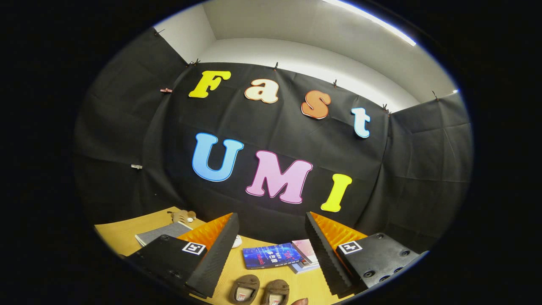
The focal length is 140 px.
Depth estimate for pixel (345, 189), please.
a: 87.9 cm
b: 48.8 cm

a: 87.9 cm

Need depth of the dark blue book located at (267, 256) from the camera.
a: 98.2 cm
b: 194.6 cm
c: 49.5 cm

c: 49.5 cm

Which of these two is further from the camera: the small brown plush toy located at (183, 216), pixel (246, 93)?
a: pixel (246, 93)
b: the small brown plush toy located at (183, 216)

a: pixel (246, 93)

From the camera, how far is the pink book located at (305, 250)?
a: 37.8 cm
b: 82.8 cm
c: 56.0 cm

c: 56.0 cm

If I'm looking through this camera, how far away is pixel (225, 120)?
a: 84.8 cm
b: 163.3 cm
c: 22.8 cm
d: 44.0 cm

a: 84.8 cm

